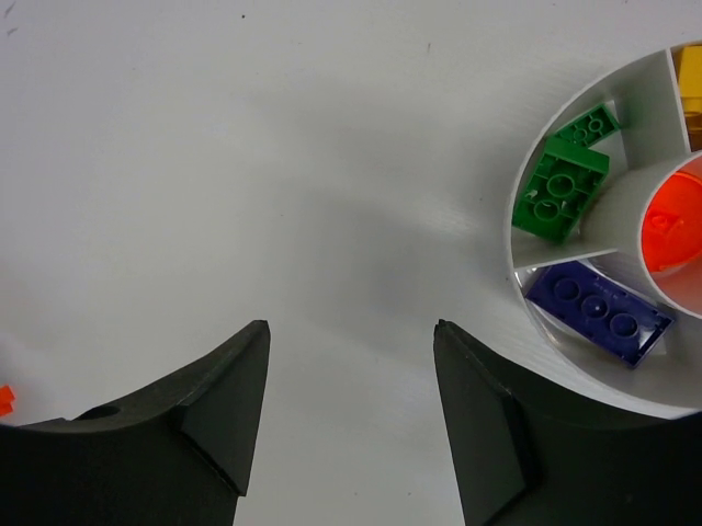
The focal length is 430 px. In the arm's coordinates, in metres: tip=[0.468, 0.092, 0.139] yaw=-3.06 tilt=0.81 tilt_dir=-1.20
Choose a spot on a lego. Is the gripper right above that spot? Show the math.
Lego: pixel (622, 323)
Where the gripper would land: (417, 281)
Gap right in the picture ~ 0.113 m
Gap up in the picture ~ -0.013 m
Picture right, in the arm's axes = (cos(yaw), sin(yaw)) = (cos(-3.06), sin(-3.06)) = (-0.997, -0.082)
Picture up, in the arm's axes = (-sin(yaw), cos(yaw)) = (0.082, -0.997)
Move = gap right * picture right + gap up * picture up = 0.113 * (-0.997, -0.082) + (-0.013) * (0.082, -0.997) = (-0.114, 0.004) m
New position = tip + move = (0.468, 0.092) + (-0.114, 0.004) = (0.354, 0.096) m
Distance to move = sqrt((-0.114)**2 + 0.004**2) = 0.114 m
Lined up (within 0.02 m)? 0.114 >= 0.02, so no
